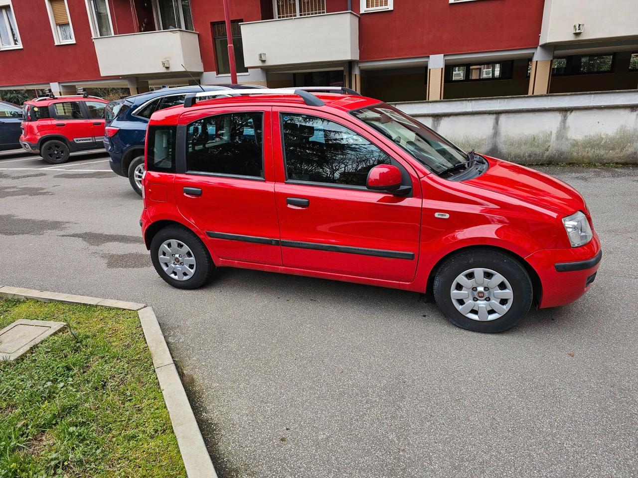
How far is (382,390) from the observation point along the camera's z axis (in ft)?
9.78

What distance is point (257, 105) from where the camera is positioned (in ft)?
12.8

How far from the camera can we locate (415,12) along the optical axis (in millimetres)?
15016

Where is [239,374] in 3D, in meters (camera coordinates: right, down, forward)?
(-0.57, 0.98, 3.21)

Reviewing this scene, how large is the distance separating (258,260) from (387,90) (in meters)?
17.6

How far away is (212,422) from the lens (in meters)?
2.75

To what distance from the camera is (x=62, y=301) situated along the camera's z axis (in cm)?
423

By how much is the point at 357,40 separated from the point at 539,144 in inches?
343

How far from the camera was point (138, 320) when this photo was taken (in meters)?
3.86

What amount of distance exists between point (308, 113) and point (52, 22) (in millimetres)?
22371

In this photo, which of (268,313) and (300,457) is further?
(268,313)

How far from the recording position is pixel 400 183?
11.2 ft

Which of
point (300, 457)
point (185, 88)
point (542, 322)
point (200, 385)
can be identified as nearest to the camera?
point (300, 457)

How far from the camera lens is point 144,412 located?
9.01 feet

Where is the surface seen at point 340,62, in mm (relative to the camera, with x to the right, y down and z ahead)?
(776, -6458, 16250)

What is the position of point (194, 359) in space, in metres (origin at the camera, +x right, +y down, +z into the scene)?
(-0.96, 0.93, 3.41)

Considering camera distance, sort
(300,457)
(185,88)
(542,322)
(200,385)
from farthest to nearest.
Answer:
(185,88) > (542,322) > (200,385) > (300,457)

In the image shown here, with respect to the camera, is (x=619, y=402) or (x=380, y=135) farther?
(x=380, y=135)

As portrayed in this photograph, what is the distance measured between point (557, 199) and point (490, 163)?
919 mm

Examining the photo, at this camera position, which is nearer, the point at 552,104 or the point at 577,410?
the point at 577,410

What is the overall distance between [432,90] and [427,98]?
1.14ft

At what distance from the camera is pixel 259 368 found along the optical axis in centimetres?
327

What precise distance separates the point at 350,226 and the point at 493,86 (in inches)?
684
